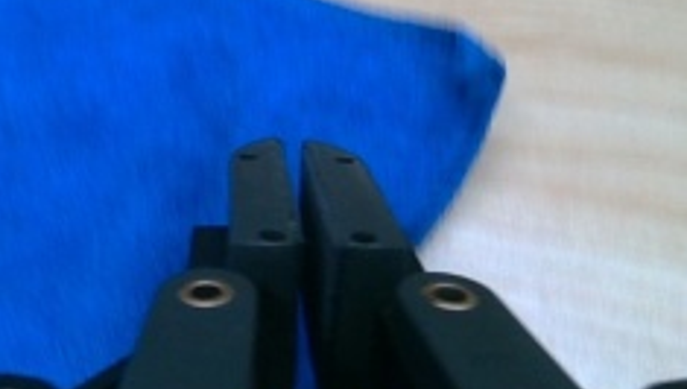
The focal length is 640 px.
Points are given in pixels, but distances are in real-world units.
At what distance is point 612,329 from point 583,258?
15mm

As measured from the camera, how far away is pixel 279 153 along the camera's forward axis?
0.104 m

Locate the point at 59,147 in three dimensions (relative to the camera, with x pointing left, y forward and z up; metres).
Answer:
(0.065, 0.137, 0.011)

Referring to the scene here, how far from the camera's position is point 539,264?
5.45 inches

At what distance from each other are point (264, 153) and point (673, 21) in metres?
0.129

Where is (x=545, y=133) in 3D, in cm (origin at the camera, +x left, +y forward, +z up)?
(-4.6, 15.6, 1.4)

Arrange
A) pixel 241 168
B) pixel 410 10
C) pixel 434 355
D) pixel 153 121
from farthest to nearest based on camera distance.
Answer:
pixel 410 10, pixel 153 121, pixel 241 168, pixel 434 355

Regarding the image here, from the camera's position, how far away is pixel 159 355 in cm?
6.0

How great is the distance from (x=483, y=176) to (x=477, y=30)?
0.147ft

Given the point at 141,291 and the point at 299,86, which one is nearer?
the point at 141,291

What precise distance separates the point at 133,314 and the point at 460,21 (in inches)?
4.48

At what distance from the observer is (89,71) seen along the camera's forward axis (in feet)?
0.491

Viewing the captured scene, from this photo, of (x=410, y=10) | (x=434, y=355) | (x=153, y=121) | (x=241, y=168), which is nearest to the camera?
(x=434, y=355)

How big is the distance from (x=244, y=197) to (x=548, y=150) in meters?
0.089

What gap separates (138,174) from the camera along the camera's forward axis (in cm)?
12.9

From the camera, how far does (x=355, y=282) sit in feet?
0.257

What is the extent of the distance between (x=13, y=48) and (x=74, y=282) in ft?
0.250

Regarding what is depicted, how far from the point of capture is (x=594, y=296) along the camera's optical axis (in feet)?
0.447

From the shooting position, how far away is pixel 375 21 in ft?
0.544

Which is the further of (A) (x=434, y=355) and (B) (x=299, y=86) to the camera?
(B) (x=299, y=86)

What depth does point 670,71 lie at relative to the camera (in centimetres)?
17.0

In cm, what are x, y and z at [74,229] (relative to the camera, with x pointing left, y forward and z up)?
(5.2, 11.7, -0.7)

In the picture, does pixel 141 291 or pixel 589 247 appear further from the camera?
pixel 589 247
